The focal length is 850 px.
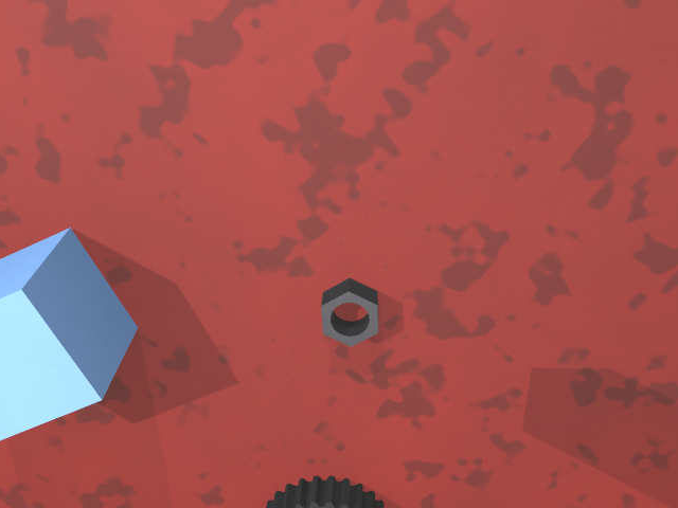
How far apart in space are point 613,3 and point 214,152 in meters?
0.088

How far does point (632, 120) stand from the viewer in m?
0.178

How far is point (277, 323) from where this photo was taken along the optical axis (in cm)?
20.5

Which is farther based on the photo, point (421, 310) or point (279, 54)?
point (421, 310)

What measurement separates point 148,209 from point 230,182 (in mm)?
20

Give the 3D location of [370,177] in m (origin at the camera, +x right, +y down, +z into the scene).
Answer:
(0.007, -0.017, 0.187)

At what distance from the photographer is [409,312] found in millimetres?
202

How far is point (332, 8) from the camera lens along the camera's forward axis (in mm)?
171

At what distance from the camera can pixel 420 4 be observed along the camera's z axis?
6.69 inches

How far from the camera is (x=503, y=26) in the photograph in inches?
6.73

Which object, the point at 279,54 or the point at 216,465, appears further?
the point at 216,465

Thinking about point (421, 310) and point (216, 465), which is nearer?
point (421, 310)

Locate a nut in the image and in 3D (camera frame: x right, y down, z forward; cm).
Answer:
(350, 328), at (0.3, 1.8, 20.0)

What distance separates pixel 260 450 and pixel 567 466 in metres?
0.080

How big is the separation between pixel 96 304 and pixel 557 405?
4.48 inches

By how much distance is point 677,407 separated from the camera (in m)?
0.210

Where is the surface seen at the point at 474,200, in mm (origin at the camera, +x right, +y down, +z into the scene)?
(30, -12, 188)

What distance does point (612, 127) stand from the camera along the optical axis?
17.9 centimetres

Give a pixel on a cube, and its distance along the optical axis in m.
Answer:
(27, 338), 0.175 m
